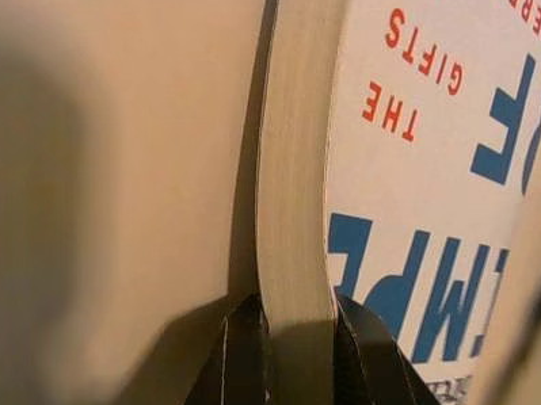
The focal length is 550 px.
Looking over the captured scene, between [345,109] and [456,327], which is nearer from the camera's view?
[345,109]

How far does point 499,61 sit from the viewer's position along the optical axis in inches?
5.46

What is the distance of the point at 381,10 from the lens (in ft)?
0.34

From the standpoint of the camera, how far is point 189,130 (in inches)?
3.61

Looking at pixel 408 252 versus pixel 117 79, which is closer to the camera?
pixel 117 79

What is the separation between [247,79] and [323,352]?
0.05m

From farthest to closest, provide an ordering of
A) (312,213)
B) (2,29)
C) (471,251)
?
(471,251) → (312,213) → (2,29)

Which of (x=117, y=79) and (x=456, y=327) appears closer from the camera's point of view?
(x=117, y=79)

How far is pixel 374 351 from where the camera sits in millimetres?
83

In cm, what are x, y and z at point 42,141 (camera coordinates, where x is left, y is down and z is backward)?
(3.0, -0.8, -7.3)

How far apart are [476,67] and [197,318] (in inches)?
3.35

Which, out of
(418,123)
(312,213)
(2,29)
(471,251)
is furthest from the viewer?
(471,251)

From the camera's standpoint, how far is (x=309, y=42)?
8.7cm

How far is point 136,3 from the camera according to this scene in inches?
3.13

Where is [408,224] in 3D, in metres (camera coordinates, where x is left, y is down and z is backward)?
(-0.030, 0.005, -0.124)

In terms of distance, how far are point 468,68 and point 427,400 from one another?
0.08 m

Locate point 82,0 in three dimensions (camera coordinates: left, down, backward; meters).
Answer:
(0.025, -0.026, -0.074)

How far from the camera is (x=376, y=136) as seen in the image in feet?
0.35

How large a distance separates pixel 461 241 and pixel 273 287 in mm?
73

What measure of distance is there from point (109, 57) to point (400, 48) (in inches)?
2.24

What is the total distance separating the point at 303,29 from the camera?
0.09 m

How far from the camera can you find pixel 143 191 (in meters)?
0.09

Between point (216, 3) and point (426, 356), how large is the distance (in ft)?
0.33
